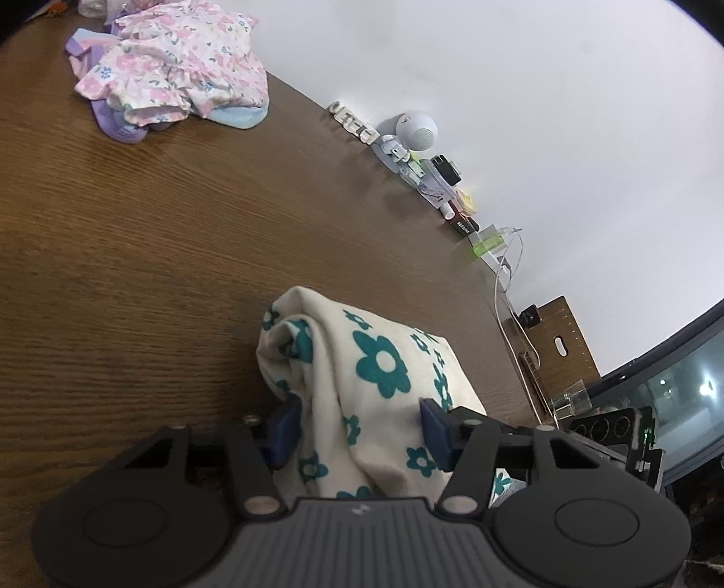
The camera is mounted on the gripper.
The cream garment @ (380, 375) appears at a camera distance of 14.1 centimeters.
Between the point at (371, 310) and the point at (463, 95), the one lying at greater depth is the point at (463, 95).
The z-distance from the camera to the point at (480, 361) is 45.5 centimeters.
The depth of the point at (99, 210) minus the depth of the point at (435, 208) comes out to -63.5 centimeters.
